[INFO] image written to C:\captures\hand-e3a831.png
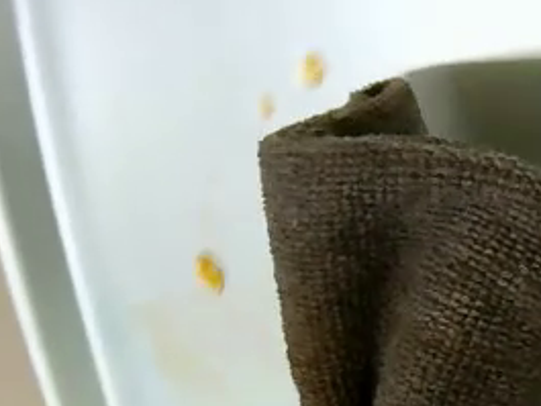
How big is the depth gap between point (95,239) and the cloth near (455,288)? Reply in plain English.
The distance from the camera to point (95,239) exceeds that to the cloth near (455,288) by 21.8 centimeters.

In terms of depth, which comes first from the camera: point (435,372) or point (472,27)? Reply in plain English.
Of point (435,372) and point (472,27), the camera is closer to point (435,372).

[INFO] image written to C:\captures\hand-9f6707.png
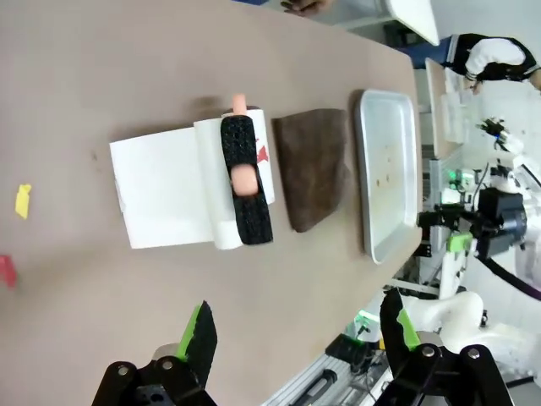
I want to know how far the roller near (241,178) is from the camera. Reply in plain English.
Along the camera's viewing axis, the roller near (241,178) is 18.3 centimeters out.

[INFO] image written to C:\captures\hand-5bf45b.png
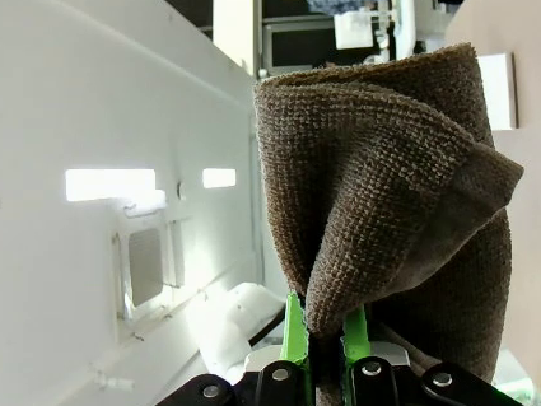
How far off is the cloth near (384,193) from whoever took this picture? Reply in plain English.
The distance from the camera to the cloth near (384,193) is 11.3 centimeters.

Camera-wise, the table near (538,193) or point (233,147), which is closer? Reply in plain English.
Depth-wise, of the table near (538,193) and point (233,147), the nearer is the table near (538,193).

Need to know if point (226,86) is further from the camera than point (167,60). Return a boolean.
true

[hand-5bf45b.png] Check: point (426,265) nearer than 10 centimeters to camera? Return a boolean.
false

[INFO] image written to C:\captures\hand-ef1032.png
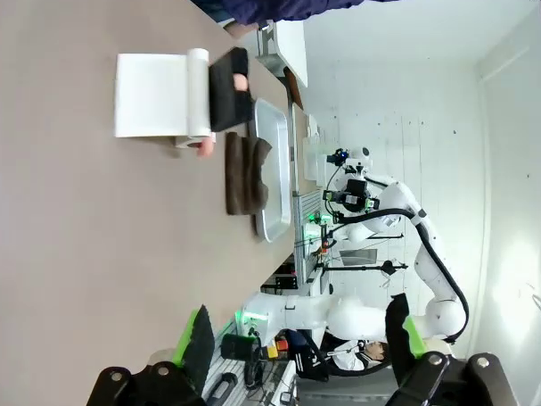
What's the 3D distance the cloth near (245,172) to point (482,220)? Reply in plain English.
Point (482,220) lies at a distance from the cloth near (245,172) of about 374.4 centimeters.

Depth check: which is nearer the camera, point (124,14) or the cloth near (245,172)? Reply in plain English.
Between point (124,14) and the cloth near (245,172), the one more in the foreground is point (124,14).

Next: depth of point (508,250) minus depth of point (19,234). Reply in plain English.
The depth of point (508,250) exceeds that of point (19,234) by 249.9 centimeters.

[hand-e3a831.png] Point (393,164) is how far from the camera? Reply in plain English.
The camera's distance to point (393,164) comes out to 11.6 centimeters.

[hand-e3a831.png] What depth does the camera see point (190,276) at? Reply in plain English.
The estimated depth of point (190,276) from the camera is 30.1 centimeters.

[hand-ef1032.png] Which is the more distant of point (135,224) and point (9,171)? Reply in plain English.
Checking point (135,224) against point (9,171), the farther from the camera turns out to be point (135,224).

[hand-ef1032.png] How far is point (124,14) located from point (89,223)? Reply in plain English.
From point (124,14) to point (89,223) it is 26.1 centimeters.

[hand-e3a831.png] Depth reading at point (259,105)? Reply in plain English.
Point (259,105) sits 25.7 centimeters from the camera.

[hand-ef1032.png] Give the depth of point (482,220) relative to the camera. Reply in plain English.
The camera is separated from point (482,220) by 334.7 centimeters.

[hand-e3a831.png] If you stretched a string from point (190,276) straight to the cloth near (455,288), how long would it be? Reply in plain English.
A straight line from point (190,276) to the cloth near (455,288) would be 20.1 centimeters long.

